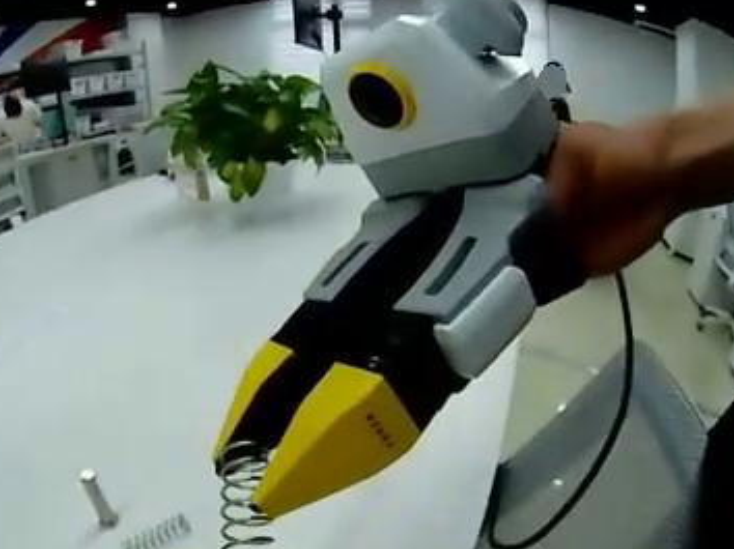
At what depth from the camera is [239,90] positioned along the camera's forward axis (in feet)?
2.451

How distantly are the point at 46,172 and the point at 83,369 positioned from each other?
2.747 m

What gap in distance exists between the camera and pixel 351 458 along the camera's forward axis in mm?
108

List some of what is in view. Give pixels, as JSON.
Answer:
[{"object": "spring", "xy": [249, 543]}]

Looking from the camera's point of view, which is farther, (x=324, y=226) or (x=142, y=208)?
(x=142, y=208)

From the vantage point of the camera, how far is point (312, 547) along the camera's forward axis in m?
0.256

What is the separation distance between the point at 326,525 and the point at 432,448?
0.121m

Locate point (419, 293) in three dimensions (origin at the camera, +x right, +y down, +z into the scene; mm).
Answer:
(16, 5, 129)

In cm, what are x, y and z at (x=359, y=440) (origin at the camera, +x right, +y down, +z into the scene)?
(-0.1, 4.3, 10.8)

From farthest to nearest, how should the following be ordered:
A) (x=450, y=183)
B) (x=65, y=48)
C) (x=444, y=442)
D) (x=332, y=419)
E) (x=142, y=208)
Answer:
(x=65, y=48), (x=142, y=208), (x=444, y=442), (x=450, y=183), (x=332, y=419)

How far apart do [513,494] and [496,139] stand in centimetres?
29.1

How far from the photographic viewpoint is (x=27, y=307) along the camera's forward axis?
519mm

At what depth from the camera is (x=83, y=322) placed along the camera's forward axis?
49.0 centimetres

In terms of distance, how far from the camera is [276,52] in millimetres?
5743

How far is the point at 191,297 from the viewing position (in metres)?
0.568

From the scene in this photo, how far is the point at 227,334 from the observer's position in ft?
1.601

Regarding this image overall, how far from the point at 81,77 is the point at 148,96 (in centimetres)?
119.0

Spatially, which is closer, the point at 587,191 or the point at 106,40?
the point at 587,191
